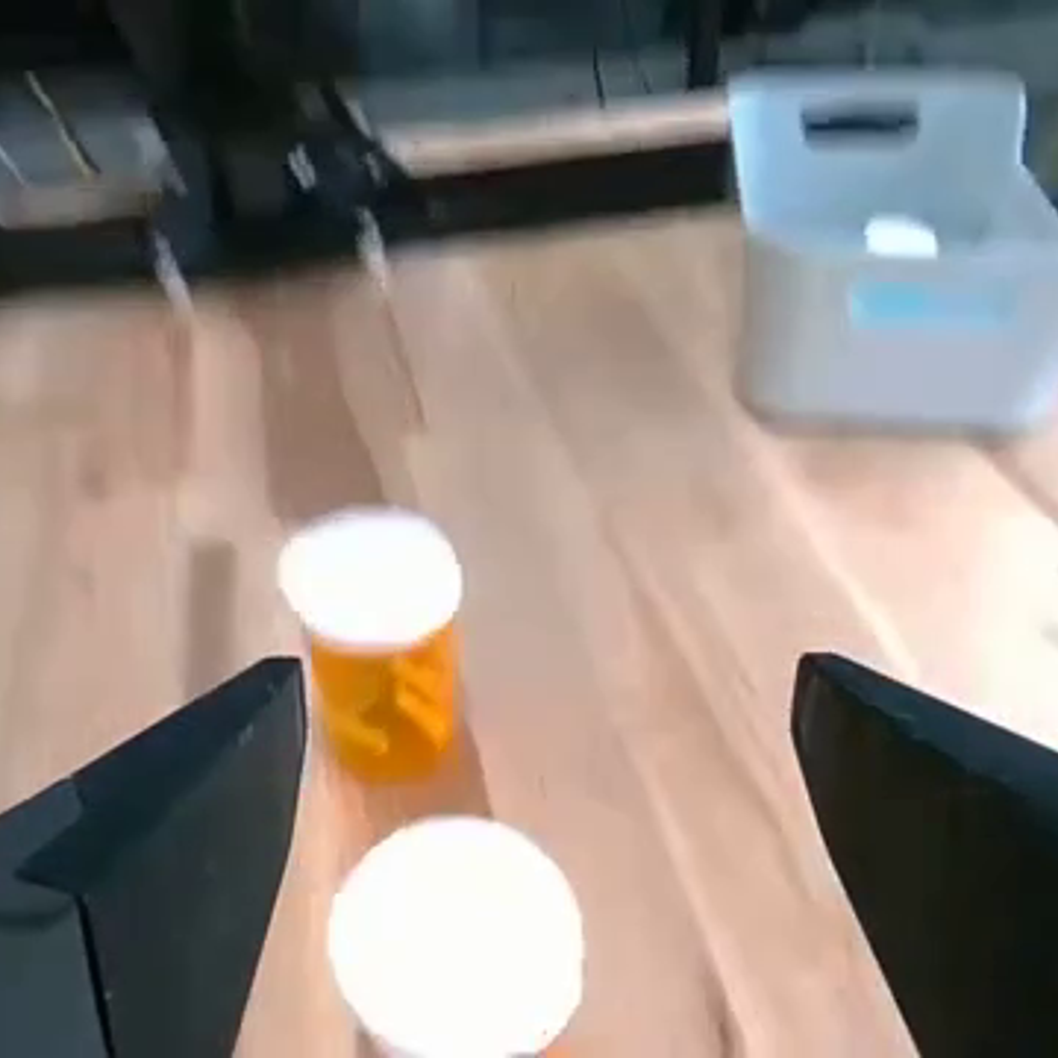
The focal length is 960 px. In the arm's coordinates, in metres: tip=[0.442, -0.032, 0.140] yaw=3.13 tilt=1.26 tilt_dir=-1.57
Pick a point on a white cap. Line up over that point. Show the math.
White cap: pixel (456, 921)
Spot straight below the gripper: (563, 1024)
Offset right in the picture ≈ -0.018 m
Offset up in the picture ≈ 0.019 m
Picture right, in the arm's axes = (cos(yaw), sin(yaw)) = (cos(3.13), sin(3.13)) = (-1.000, 0.012)
Picture up, in the arm's axes = (-sin(yaw), cos(yaw)) = (-0.012, -1.000)
Move = offset right × picture right + offset up × picture up = -0.018 × (-1.000, 0.012) + 0.019 × (-0.012, -1.000) = (0.018, -0.019) m
Goal = tip + move = (0.442, -0.032) + (0.018, -0.019) = (0.460, -0.051) m
Distance to move = √(0.018² + (-0.019)²) = 0.026 m
Already lined up (within 0.02 m)? 0.026 ≥ 0.02, so no
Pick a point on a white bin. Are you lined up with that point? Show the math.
White bin: pixel (894, 339)
Spot straight below the gripper: (563, 1024)
Offset right in the picture ≈ 0.142 m
Offset up in the picture ≈ 0.252 m
Picture right, in the arm's axes = (cos(yaw), sin(yaw)) = (cos(3.13), sin(3.13)) = (-1.000, 0.012)
Picture up, in the arm's axes = (-sin(yaw), cos(yaw)) = (-0.012, -1.000)
Move = offset right × picture right + offset up × picture up = 0.142 × (-1.000, 0.012) + 0.252 × (-0.012, -1.000) = (-0.145, -0.250) m
Goal = tip + move = (0.442, -0.032) + (-0.145, -0.250) = (0.297, -0.282) m
Distance to move = √((-0.145)² + (-0.250)²) = 0.289 m
Lined up (within 0.02 m)? 0.289 ≥ 0.02, so no
